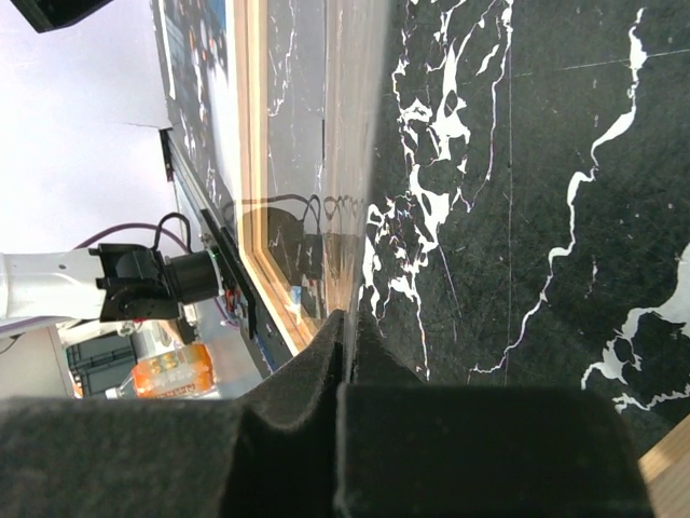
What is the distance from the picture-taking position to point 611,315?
12.9cm

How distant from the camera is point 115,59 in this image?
689 mm

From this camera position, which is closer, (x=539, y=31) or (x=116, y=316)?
(x=539, y=31)

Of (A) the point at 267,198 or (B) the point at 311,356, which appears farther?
(A) the point at 267,198

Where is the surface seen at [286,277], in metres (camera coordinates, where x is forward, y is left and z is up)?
(0.389, 0.048, -0.016)

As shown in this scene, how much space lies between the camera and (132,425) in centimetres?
3.3

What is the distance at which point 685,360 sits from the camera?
4.43 inches

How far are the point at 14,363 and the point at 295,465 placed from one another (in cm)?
127.7

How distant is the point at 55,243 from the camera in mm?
825

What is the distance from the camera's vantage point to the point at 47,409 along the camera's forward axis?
0.034 m

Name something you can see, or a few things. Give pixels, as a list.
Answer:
- clear pane [342, 162]

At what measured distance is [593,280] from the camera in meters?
0.131

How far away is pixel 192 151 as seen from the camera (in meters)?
0.627

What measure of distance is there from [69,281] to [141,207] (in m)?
0.391

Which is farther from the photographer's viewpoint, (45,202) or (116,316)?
(45,202)

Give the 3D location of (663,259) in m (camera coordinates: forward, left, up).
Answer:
(0.112, -0.080, 0.000)

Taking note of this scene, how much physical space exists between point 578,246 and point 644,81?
0.154 ft

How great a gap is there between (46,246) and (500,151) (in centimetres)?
87.6
